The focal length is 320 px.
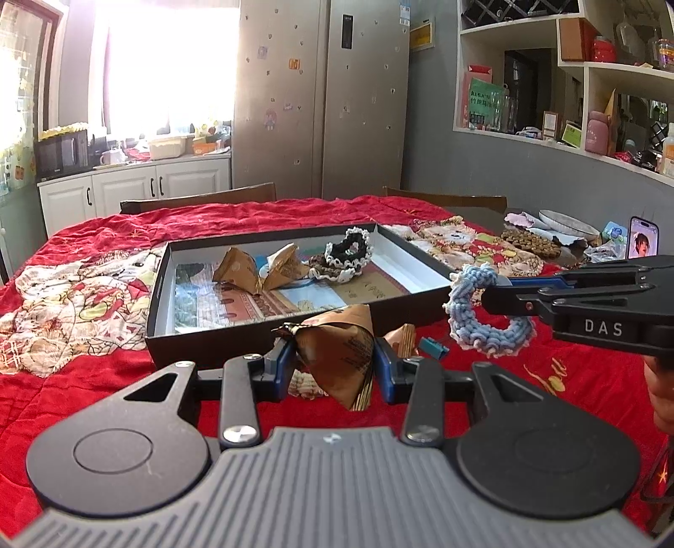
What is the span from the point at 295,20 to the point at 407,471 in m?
1.688

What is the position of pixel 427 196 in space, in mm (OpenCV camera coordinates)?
(311, -235, 988)

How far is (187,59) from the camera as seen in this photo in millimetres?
1705

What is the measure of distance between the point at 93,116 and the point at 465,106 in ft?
7.860

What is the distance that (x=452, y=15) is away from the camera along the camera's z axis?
1.123 m

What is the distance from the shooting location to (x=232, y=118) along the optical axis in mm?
1310

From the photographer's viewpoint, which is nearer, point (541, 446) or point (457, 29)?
point (541, 446)

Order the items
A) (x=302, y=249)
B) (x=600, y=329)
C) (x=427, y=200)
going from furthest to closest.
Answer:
(x=427, y=200)
(x=302, y=249)
(x=600, y=329)

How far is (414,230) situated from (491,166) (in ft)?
2.783

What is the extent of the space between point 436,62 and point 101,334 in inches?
69.24

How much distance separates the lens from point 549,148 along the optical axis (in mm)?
864

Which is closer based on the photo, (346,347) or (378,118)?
(346,347)

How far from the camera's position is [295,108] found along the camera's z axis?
138.0 cm

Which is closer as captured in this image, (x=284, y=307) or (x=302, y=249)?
(x=284, y=307)

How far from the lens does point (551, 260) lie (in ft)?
1.797

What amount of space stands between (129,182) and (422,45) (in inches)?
74.00

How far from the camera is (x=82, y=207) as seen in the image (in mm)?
1475

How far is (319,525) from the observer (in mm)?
36

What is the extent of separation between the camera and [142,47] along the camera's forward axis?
1.544 m

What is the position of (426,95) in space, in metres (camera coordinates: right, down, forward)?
(0.502, -0.931, 1.456)

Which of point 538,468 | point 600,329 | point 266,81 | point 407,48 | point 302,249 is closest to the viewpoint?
point 538,468

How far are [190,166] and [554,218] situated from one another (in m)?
1.808

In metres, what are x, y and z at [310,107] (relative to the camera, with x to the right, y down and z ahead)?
(-0.111, -0.787, 1.401)
